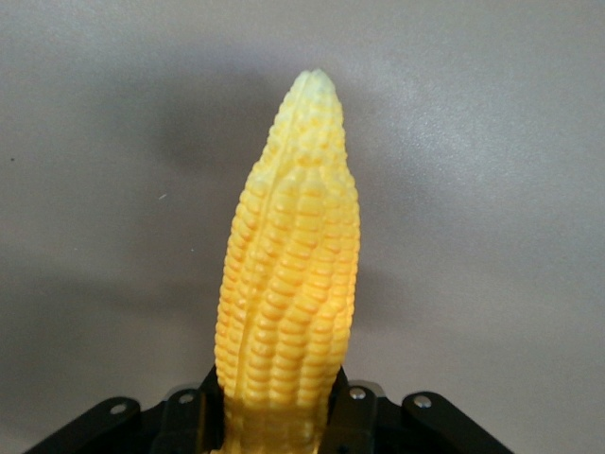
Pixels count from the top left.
Prompt: Does the corn fall at a range of less than 4.7cm from the camera? (yes/no)
It may not be in the frame, in which case answer can't see it.
Response: No

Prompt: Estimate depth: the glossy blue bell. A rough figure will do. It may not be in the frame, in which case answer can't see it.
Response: can't see it

